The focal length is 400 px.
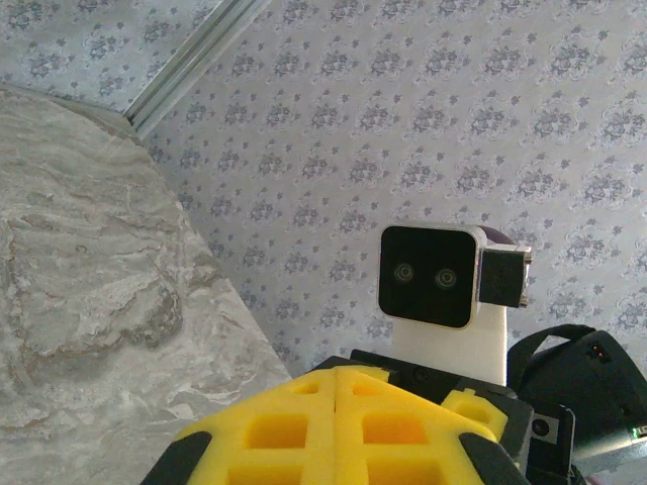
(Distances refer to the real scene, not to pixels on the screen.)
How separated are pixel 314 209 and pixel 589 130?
0.429m

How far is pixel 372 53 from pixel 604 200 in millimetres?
412

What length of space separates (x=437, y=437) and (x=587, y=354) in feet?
0.620

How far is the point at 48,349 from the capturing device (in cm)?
38.9

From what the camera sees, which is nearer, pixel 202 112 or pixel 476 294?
pixel 476 294

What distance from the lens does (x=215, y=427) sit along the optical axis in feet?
0.212

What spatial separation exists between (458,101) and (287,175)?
1.007 ft

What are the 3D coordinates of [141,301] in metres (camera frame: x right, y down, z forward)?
(-0.245, 0.076, 0.516)

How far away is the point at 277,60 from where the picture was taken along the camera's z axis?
695 mm

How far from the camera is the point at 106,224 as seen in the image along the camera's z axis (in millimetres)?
545

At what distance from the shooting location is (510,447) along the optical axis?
0.354ft

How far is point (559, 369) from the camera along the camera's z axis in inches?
8.16

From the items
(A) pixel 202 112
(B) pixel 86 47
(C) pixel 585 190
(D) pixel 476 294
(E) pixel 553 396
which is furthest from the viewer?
(A) pixel 202 112

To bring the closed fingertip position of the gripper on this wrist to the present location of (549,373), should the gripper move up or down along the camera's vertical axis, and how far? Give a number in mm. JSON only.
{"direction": "down", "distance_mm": 34}

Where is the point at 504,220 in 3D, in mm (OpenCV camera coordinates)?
(268, -34, 599)

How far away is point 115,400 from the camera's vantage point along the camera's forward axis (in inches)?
16.22

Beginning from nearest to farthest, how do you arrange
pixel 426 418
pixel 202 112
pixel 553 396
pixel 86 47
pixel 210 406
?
pixel 426 418 < pixel 553 396 < pixel 210 406 < pixel 86 47 < pixel 202 112

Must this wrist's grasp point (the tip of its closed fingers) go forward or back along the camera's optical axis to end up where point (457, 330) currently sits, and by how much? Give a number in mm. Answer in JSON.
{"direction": "forward", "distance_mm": 83}

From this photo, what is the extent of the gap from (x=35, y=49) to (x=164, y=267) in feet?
1.170

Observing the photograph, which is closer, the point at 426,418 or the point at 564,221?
the point at 426,418

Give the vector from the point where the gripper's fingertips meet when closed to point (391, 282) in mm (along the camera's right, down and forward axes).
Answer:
(27, -18, 83)

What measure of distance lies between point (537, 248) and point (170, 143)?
0.688 meters

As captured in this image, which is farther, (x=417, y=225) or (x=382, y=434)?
(x=417, y=225)

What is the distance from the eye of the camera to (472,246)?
0.514 feet

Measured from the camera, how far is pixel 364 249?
2.214ft

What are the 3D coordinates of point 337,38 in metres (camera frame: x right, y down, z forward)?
(0.015, -0.340, 0.657)

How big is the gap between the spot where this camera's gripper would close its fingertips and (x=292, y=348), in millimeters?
667
